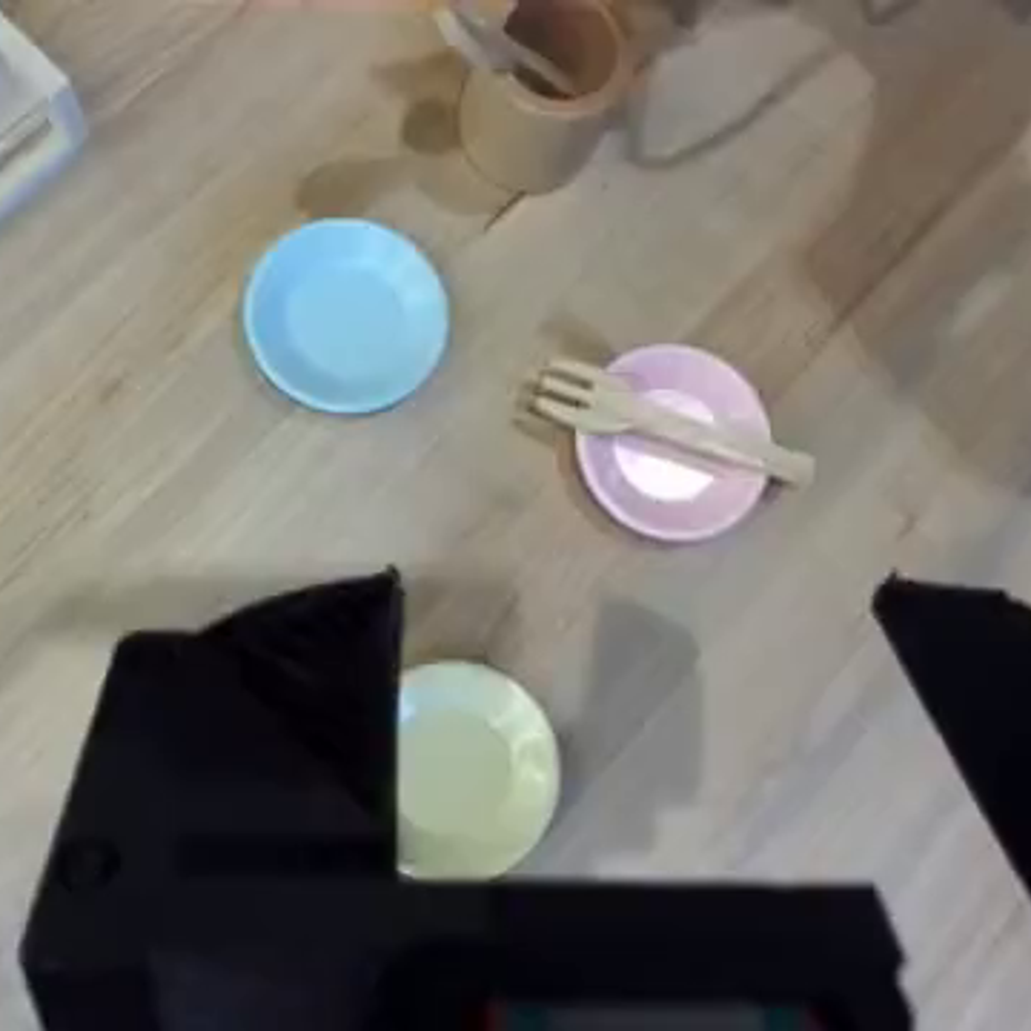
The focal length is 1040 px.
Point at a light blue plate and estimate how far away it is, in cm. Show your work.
Location: (347, 296)
Edges: (244, 317), (448, 317)
Apparent size = 448 - 244 = 204 px
Real size ≈ 7.9 cm
Distance from the camera = focal length * real size / apparent size = 1040 * 7.9 / 204 = 40.3 cm
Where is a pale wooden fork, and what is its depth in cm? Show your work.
Location: (582, 399)
Edges: (538, 382), (810, 472)
Apparent size = sqrt((810 - 538)^2 + (472 - 382)^2) = 287 px
Real size ≈ 11.2 cm
Distance from the camera = focal length * real size / apparent size = 1040 * 11.2 / 287 = 40.6 cm
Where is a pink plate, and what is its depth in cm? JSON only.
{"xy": [680, 499], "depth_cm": 41.4}
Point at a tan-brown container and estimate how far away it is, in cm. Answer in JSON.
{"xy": [534, 130], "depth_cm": 39.3}
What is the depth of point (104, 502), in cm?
39.6
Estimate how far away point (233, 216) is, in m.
0.419
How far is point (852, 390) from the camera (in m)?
0.436
